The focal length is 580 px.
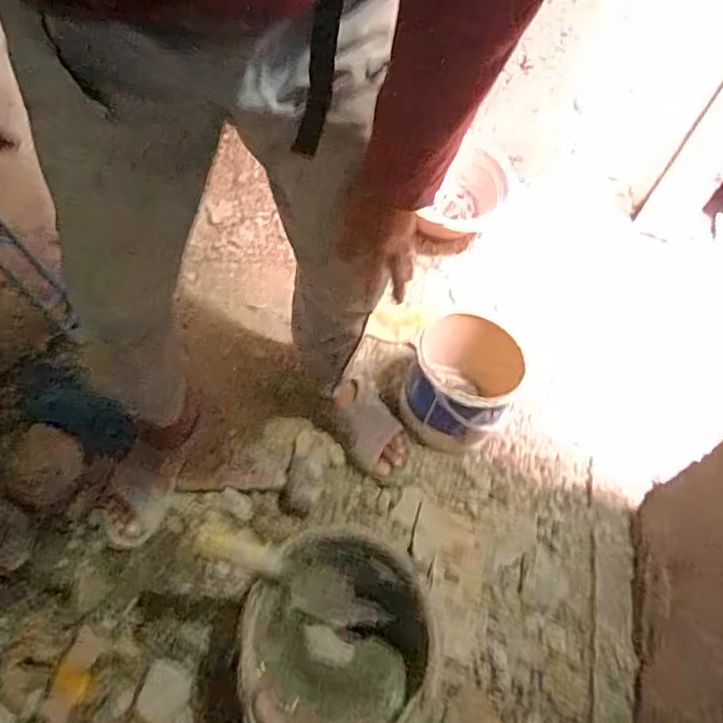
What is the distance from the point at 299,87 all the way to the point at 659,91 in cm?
100.4

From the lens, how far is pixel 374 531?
1068mm

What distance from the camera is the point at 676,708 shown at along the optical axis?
0.849m

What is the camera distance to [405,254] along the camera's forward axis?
648mm

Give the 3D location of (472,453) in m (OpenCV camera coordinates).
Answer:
(0.188, 0.148, 1.151)

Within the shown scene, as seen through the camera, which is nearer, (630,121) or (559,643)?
(559,643)

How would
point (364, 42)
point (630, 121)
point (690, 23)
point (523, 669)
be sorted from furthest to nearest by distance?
point (630, 121), point (690, 23), point (523, 669), point (364, 42)

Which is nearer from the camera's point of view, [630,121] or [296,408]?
[296,408]

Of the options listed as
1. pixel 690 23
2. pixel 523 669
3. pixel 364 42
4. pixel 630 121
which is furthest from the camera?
pixel 630 121

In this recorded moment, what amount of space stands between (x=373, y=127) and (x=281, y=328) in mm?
773

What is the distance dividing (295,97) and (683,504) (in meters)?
0.762

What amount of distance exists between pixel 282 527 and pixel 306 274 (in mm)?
476

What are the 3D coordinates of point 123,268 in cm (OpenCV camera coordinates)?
(-30.6, -12.0, 69.0)

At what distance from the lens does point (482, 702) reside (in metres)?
0.965

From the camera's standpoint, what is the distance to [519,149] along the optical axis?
139.6 centimetres

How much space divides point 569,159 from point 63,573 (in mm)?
1346

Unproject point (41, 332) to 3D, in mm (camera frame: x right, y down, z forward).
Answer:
(-724, -68, 1215)

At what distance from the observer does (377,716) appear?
31.55 inches

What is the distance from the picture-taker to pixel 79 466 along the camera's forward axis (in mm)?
1009

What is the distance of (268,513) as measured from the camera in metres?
1.056

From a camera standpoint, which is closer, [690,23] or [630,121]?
[690,23]

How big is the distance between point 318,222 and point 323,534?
49.9cm

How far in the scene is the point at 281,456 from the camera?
1106 mm
